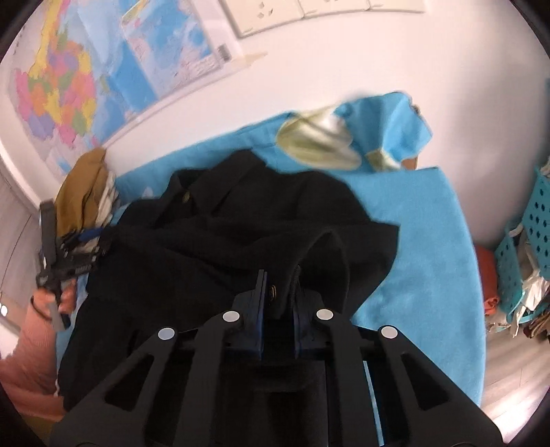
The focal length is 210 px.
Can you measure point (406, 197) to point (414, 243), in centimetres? 4.7
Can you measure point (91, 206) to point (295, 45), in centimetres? 44.8
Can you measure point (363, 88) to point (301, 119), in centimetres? 9.6
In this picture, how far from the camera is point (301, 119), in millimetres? 263
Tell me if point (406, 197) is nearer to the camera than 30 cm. Yep
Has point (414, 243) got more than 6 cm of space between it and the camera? Yep
